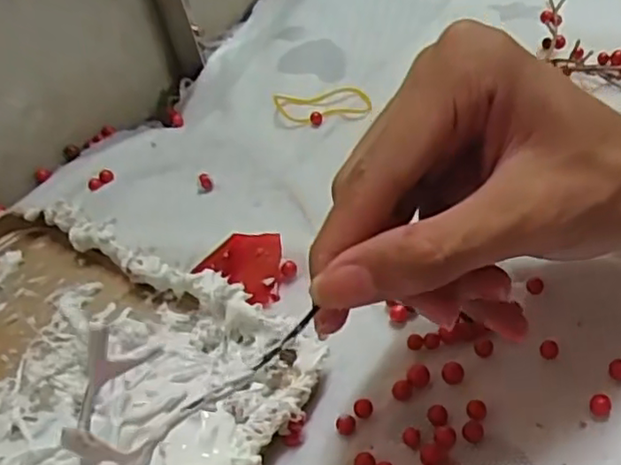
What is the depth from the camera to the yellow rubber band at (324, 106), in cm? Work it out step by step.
Edges: (276, 111), (371, 100)
Actual span parallel to the image plane: about 5.5 cm
Span in the image = sqrt((371 - 276)^2 + (111 - 100)^2) = 96 px
Focal length: about 650 px
Distance = focal length * actual span / span in the image = 650 * 5.5 / 96 = 37.2 cm
